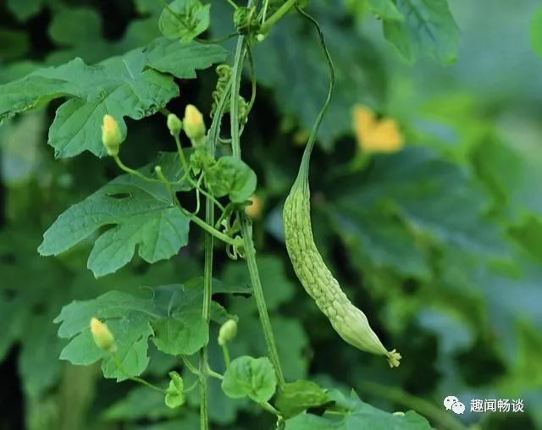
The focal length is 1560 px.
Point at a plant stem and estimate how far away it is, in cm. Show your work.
Position in the image: (245, 218)
Opposite edges: (237, 41), (280, 386)
Size in the image = √((280 − 237)² + (386 − 41)²) = 348 px
True size ≈ 15.1 cm
Distance = focal length × true size / size in the image = 1560 × 15.1 / 348 = 67.7 cm
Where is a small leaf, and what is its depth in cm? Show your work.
Position in the image: (128, 222)
Opposite edges: (38, 250), (174, 205)
Size in the image = √((174 − 38)² + (250 − 205)²) = 143 px
True size ≈ 6.3 cm
Distance = focal length × true size / size in the image = 1560 × 6.3 / 143 = 68.7 cm
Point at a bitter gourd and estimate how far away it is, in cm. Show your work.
Position in the image: (313, 261)
Opposite edges: (298, 9), (356, 347)
Size in the image = √((356 − 298)² + (347 − 9)²) = 343 px
True size ≈ 15.0 cm
Distance = focal length × true size / size in the image = 1560 × 15.0 / 343 = 68.2 cm
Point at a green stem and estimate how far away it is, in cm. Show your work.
Position in the image: (207, 270)
Opposite edges: (200, 427), (228, 87)
Size in the image = √((228 − 200)² + (427 − 87)²) = 341 px
True size ≈ 15.3 cm
Distance = focal length × true size / size in the image = 1560 × 15.3 / 341 = 70.0 cm
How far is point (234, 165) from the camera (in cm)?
66.4
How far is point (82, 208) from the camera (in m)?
0.70
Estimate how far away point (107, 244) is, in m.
0.69
